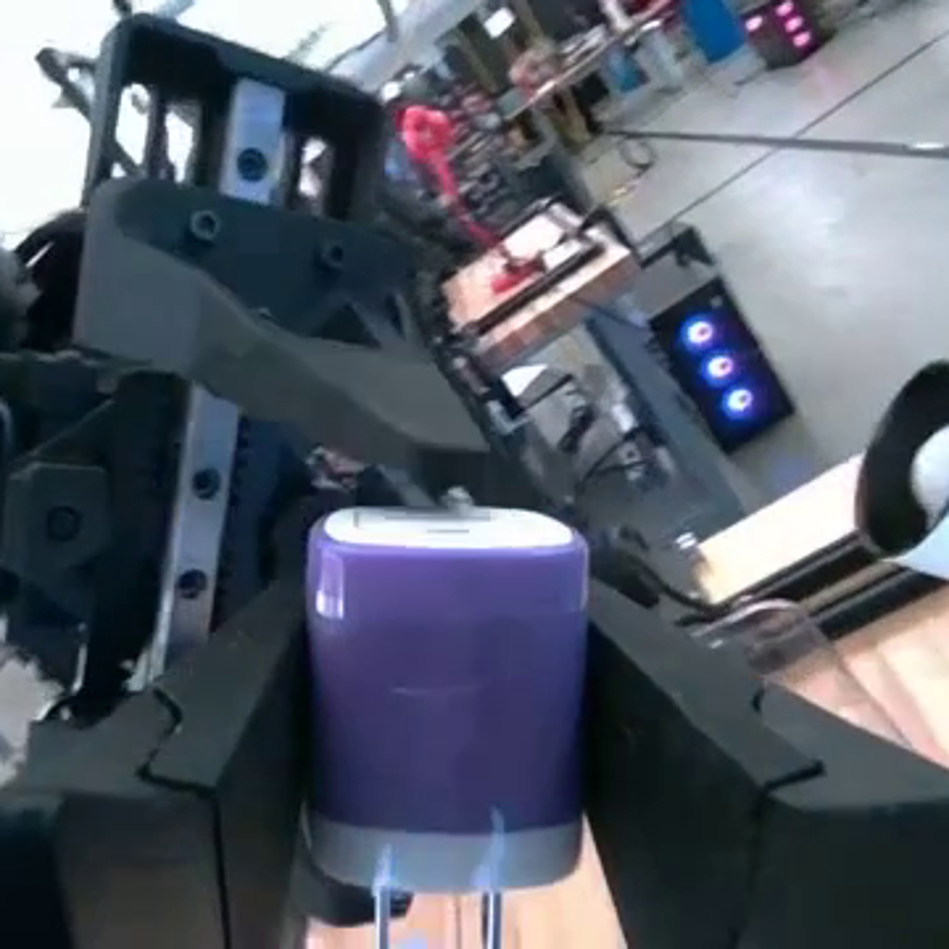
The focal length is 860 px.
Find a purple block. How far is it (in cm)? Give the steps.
Location: (449, 670)
Edge pixels: (313, 696), (585, 699)
Apparent span = sqrt((585 - 313)**2 + (699 - 696)**2) = 272 px
Physical span ~ 2.8 cm
Depth = focal length * physical span / apparent span = 860 * 2.8 / 272 = 8.9 cm
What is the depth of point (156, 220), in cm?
14.3
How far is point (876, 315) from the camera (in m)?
2.647
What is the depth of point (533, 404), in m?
3.091
